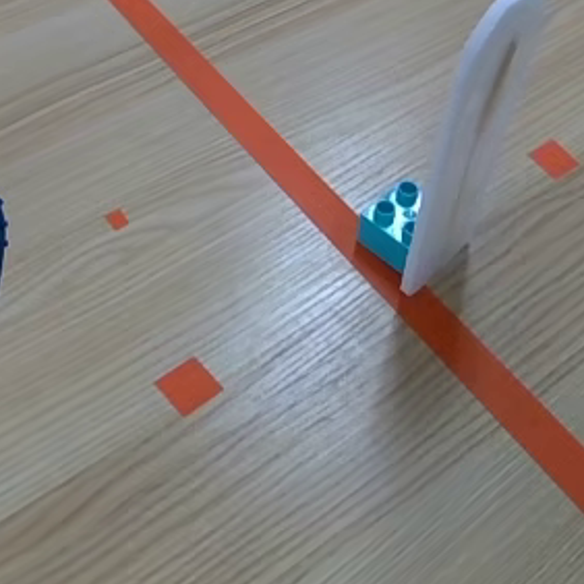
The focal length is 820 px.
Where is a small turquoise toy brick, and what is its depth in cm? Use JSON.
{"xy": [388, 222], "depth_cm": 35.7}
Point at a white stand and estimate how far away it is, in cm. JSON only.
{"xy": [502, 42], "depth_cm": 27.0}
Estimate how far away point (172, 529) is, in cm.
29.0
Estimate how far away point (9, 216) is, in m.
0.374
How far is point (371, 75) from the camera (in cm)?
44.3
